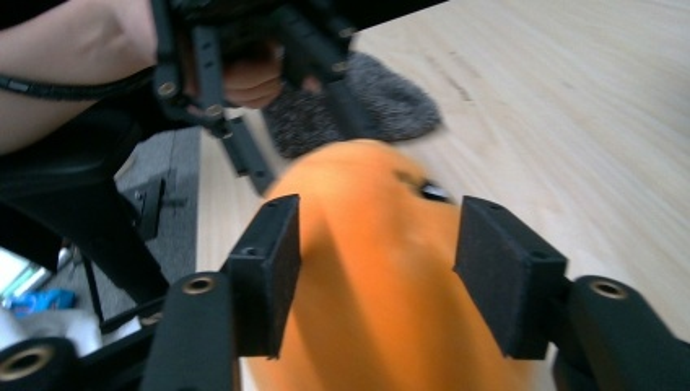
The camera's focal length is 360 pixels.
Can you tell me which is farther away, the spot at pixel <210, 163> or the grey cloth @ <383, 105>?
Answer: The spot at pixel <210, 163>
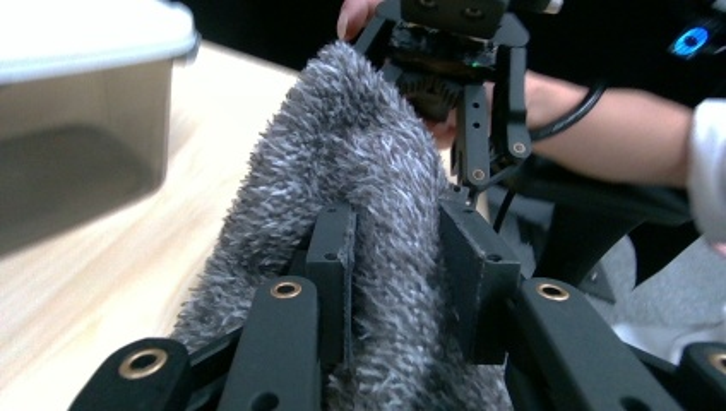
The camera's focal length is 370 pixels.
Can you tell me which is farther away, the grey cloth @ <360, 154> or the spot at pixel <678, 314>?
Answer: The spot at pixel <678, 314>
